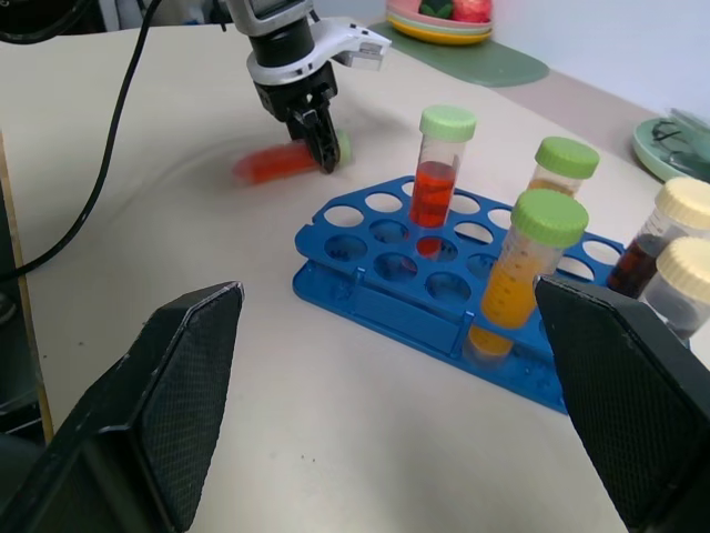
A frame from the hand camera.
<question>Let's figure out how wide the pale green cap at (445, 122) is. Use centimeters.</question>
<answer>3.2</answer>
